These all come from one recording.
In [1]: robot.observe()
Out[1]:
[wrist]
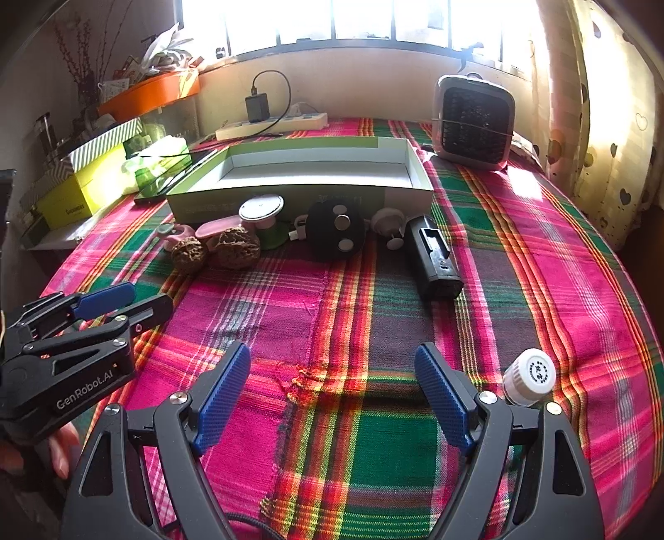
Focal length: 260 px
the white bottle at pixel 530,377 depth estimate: 0.088 m.
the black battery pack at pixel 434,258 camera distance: 0.143 m.
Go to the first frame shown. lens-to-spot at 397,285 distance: 0.157 m.
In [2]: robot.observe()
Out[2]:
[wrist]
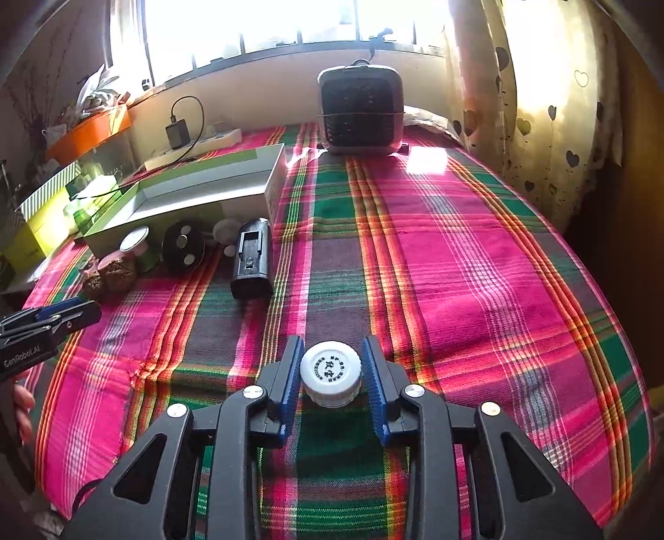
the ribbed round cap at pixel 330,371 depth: 0.104 m.
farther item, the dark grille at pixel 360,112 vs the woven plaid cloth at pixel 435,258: The dark grille.
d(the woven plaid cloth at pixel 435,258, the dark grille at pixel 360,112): 0.225 m.
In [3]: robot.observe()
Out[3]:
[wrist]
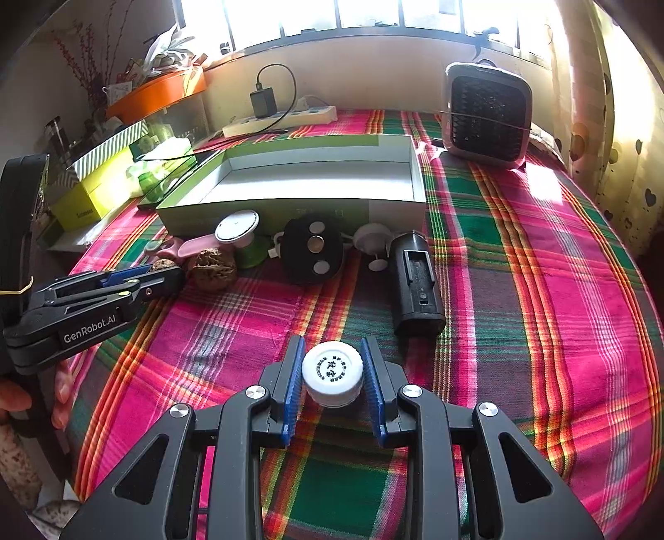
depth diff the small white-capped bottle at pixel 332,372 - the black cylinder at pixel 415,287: -0.023 m.
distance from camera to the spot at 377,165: 0.263 m.
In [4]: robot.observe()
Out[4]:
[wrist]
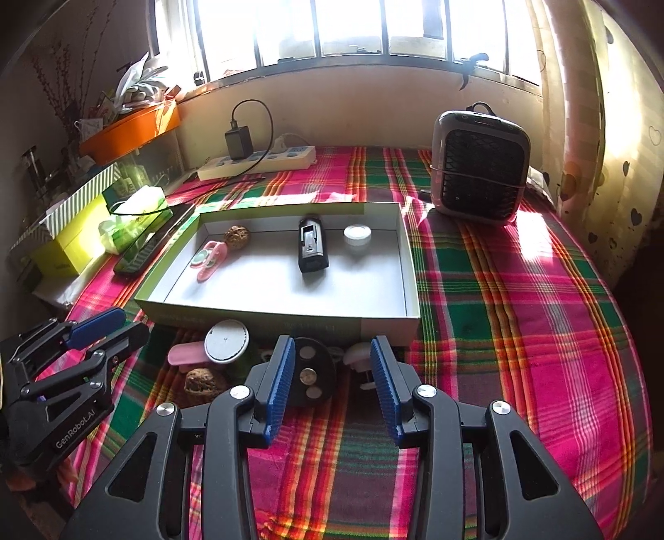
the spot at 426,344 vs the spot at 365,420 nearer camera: The spot at 365,420.
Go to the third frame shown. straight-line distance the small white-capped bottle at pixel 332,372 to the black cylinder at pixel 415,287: 0.060 m.
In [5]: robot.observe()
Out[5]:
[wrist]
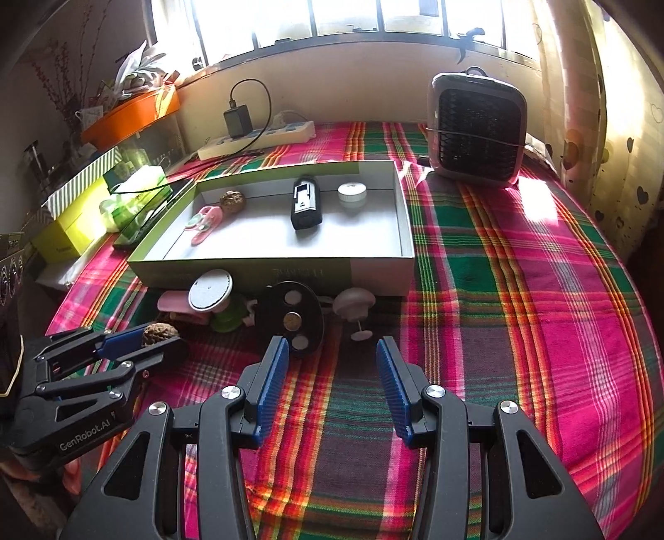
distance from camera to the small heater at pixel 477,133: 0.205 m.
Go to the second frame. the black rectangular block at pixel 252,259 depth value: 0.155 m.
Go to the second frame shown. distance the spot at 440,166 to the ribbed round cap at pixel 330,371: 0.312 m.
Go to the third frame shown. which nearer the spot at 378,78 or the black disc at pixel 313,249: The black disc at pixel 313,249.
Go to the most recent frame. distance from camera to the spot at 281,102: 0.469 m.
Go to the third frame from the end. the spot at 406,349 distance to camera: 0.126 m.
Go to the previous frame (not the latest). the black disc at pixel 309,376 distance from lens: 0.142 m.
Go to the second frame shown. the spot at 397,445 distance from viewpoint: 0.065 m.
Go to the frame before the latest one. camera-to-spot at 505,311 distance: 0.184 m.
